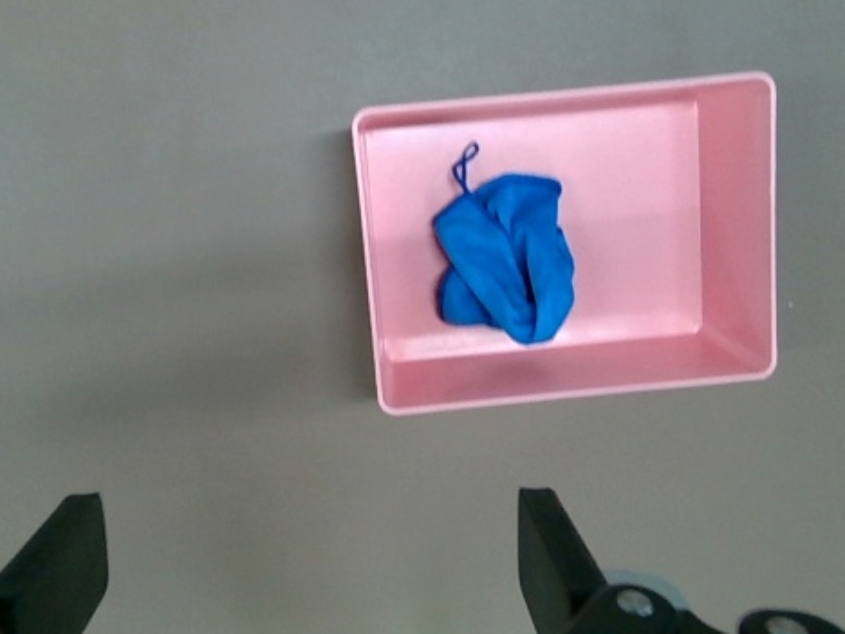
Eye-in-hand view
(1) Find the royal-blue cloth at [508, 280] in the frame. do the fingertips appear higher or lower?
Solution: lower
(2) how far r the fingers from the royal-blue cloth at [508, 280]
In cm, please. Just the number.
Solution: 44.7
